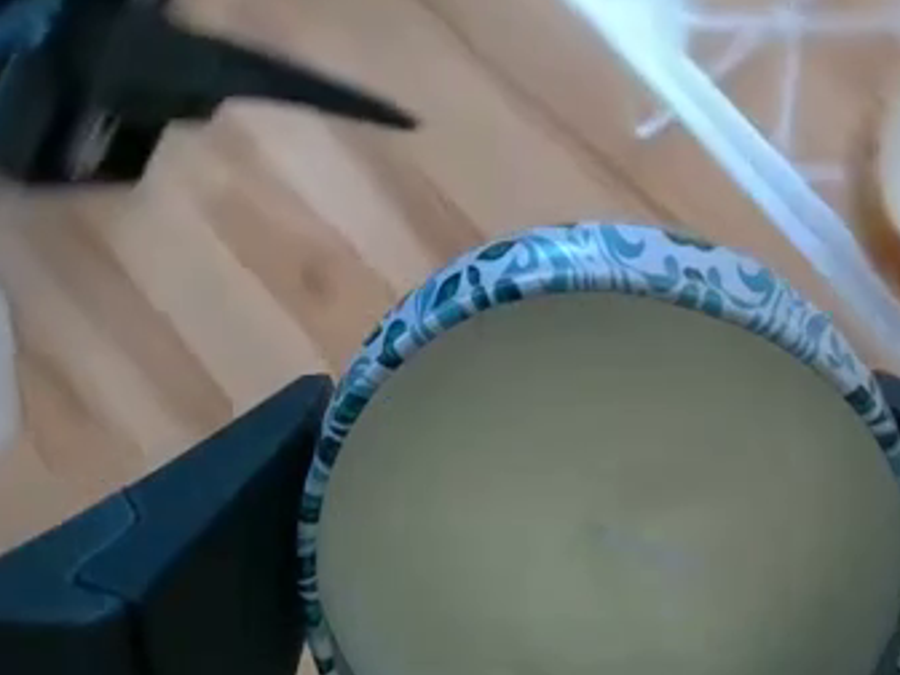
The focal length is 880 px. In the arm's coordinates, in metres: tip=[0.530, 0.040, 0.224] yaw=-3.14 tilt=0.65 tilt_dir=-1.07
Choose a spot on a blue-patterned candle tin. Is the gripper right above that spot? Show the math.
Blue-patterned candle tin: pixel (614, 507)
Where the gripper would land: (611, 426)
Gap right in the image ≈ 0.006 m
Gap up in the image ≈ -0.009 m
Image right, in the arm's axes = (cos(yaw), sin(yaw)) = (cos(-3.14), sin(-3.14)) = (-1.000, -0.002)
Image up, in the arm's axes = (-sin(yaw), cos(yaw)) = (0.002, -1.000)
Move = gap right * image right + gap up * image up = 0.006 * (-1.000, -0.002) + (-0.009) * (0.002, -1.000) = (-0.006, 0.009) m
Goal = tip + move = (0.530, 0.040) + (-0.006, 0.009) = (0.524, 0.049) m
Distance to move = sqrt((-0.006)^2 + 0.009^2) = 0.011 m
Lined up (within 0.02 m)? 0.011 < 0.02, so yes
